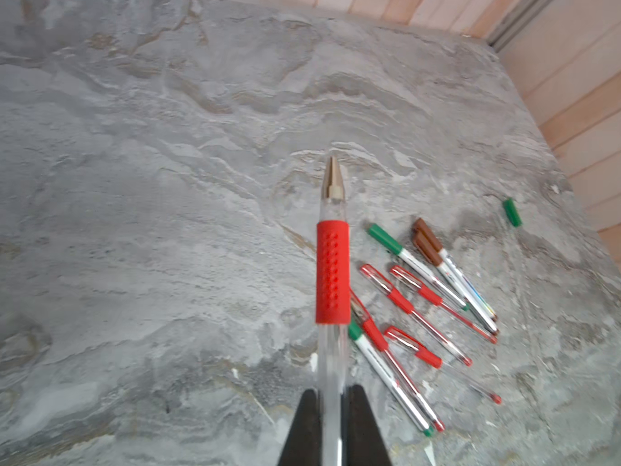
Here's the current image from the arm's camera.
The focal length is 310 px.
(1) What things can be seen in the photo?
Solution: There are several pens and markers with red, green and brown parts, a grey marbled surface, light wood-like panels at the edges and black gripper fingers.
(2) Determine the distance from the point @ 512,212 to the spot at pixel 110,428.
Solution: 497 millimeters.
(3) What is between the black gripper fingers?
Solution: A clear pen with a red grip is between the gripper fingers.
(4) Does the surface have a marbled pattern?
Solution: Yes, it has a grey marbled pattern.
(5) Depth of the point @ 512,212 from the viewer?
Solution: 430 millimeters.
